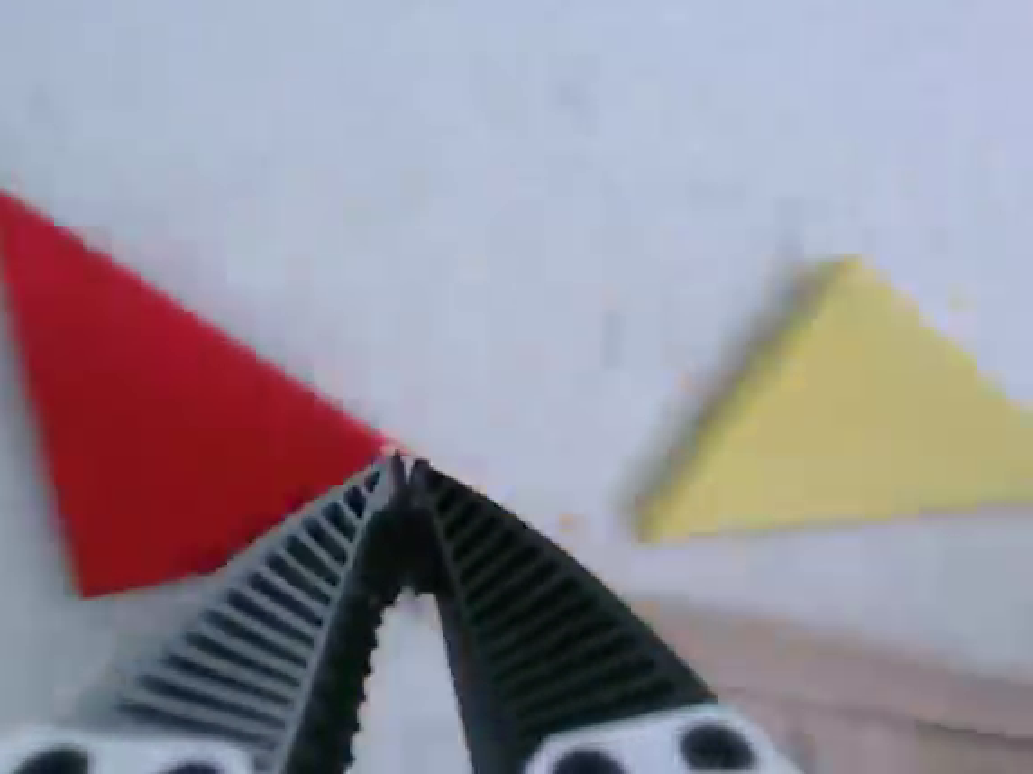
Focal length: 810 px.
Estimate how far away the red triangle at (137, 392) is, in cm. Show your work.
Actual span ≈ 3.9 cm
Edge pixels: (55, 519), (190, 312)
Span in pixels = √((190 - 55)² + (519 - 312)²) = 247 px
Depth = focal length · actual span / span in pixels = 810 · 3.9 / 247 = 12.8 cm
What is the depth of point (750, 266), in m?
0.157
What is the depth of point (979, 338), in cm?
16.3
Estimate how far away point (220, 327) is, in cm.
14.1
